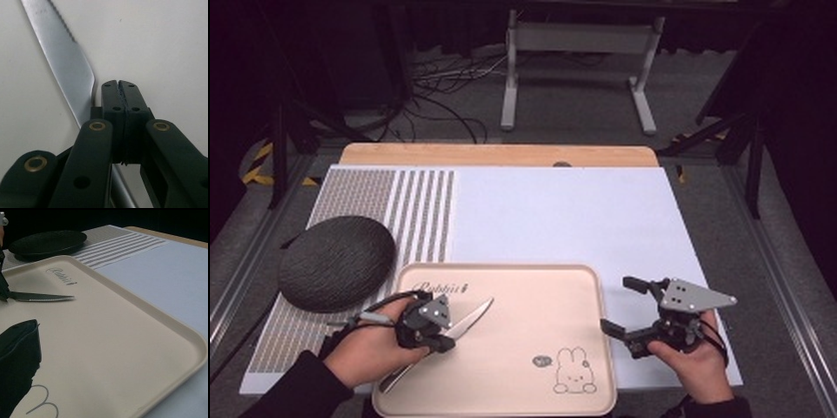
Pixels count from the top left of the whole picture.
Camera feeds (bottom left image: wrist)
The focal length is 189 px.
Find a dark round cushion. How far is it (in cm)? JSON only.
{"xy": [48, 240], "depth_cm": 55.0}
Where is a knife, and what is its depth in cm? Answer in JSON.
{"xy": [37, 298], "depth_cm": 30.7}
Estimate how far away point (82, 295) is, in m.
0.310
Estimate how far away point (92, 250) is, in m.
0.489
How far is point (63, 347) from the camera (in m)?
0.222
